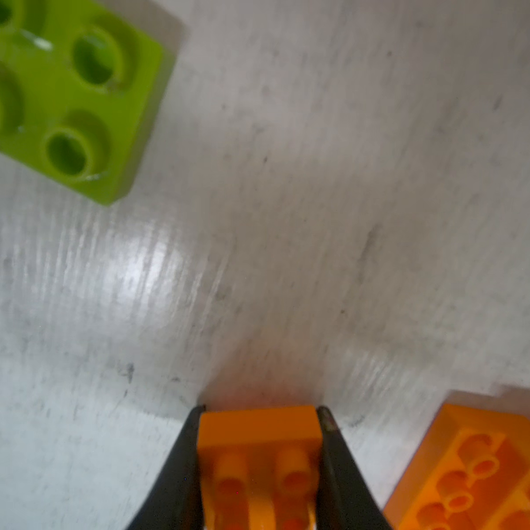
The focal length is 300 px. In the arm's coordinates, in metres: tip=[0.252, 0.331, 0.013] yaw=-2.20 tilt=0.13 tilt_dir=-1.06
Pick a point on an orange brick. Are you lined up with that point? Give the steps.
Orange brick: pixel (257, 448)
Going straight down, the gripper lands at: (261, 429)
Gap right in the image ≈ -0.002 m
Gap up in the image ≈ 0.012 m, after correcting for the viewing angle (in raw pixels, the point is below the landing spot)
Image right, in the arm's axes = (cos(yaw), sin(yaw)) = (cos(-2.20), sin(-2.20)) = (-0.589, -0.808)
Image up, in the arm's axes = (-sin(yaw), cos(yaw)) = (0.808, -0.589)
Move = gap right × image right + gap up × image up = -0.002 × (-0.589, -0.808) + 0.012 × (0.808, -0.589) = (0.011, -0.005) m
New position = tip + move = (0.252, 0.331) + (0.011, -0.005) = (0.263, 0.326) m
Distance to move = √(0.011² + (-0.005)²) = 0.012 m
Lined up (within 0.02 m)? 0.012 < 0.02, so yes
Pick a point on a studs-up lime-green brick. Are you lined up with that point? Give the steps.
Studs-up lime-green brick: pixel (42, 76)
Going straight down, the gripper lands at: (261, 429)
Gap right in the image ≈ -0.046 m
Gap up in the image ≈ 0.092 m
Image right, in the arm's axes = (cos(yaw), sin(yaw)) = (cos(-2.20), sin(-2.20)) = (-0.589, -0.808)
Image up, in the arm's axes = (-sin(yaw), cos(yaw)) = (0.808, -0.589)
Move = gap right × image right + gap up × image up = -0.046 × (-0.589, -0.808) + 0.092 × (0.808, -0.589) = (0.101, -0.017) m
New position = tip + move = (0.252, 0.331) + (0.101, -0.017) = (0.353, 0.314) m
Distance to move = √(0.101² + (-0.017)²) = 0.102 m
Lined up (within 0.02 m)? 0.102 ≥ 0.02, so no
